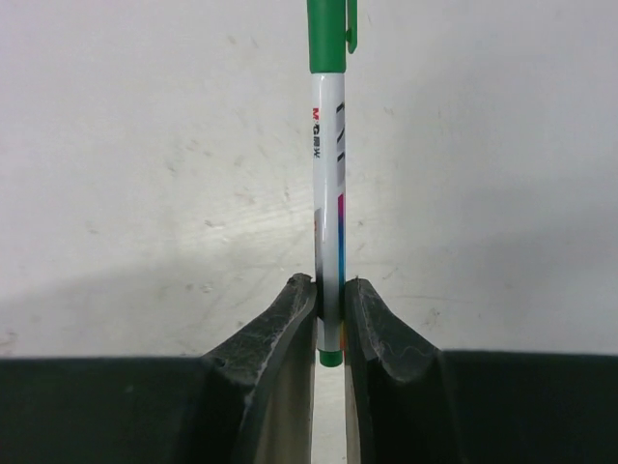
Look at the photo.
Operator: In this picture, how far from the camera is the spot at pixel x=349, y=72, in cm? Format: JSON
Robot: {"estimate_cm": 27.3}
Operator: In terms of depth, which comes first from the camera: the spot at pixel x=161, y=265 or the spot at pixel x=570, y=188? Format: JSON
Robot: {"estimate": "spot at pixel x=570, y=188"}
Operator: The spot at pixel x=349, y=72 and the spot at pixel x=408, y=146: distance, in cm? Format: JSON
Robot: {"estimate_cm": 6.2}
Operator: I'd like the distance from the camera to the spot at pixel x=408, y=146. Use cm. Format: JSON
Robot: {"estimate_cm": 26.7}
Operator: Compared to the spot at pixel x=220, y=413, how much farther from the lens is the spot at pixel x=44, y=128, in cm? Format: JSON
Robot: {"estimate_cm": 28.7}
